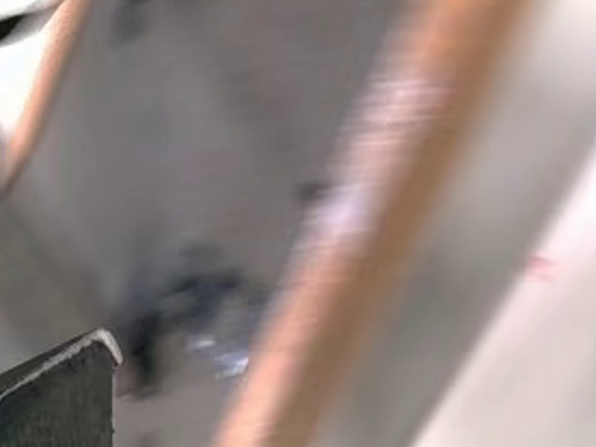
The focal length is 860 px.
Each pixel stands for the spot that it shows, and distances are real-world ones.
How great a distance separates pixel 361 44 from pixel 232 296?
5.8 centimetres

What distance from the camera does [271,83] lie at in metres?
0.17

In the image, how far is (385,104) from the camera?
15.4 cm

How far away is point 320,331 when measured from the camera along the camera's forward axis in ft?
0.54

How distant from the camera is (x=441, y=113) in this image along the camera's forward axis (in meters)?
0.15

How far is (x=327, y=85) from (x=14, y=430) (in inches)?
3.95

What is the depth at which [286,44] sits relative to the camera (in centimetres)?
17.2

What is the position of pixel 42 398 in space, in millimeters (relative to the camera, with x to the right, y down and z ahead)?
(-26, 18, 88)

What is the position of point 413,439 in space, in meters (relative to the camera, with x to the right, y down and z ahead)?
(0.033, 0.061, 0.240)

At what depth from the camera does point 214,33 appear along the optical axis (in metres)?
0.19

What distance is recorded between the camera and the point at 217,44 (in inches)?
7.33

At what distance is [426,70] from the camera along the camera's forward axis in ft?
0.49

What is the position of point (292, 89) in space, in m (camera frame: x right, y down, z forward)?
(-0.001, -0.026, 0.170)

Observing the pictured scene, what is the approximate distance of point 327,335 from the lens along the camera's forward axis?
165mm

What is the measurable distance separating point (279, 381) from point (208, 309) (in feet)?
0.08
